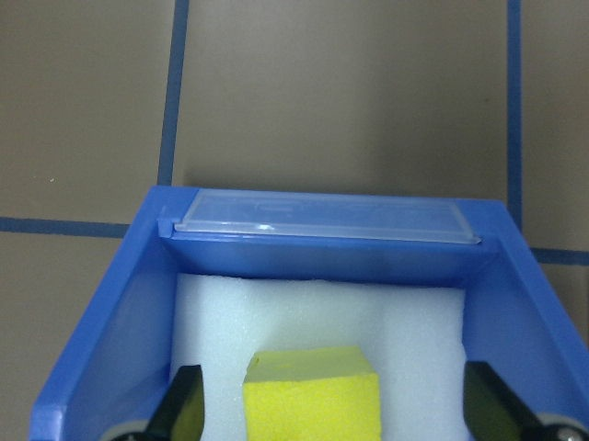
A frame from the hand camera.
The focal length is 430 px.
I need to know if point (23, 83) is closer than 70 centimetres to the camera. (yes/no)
yes

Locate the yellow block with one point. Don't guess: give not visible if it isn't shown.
(313, 393)

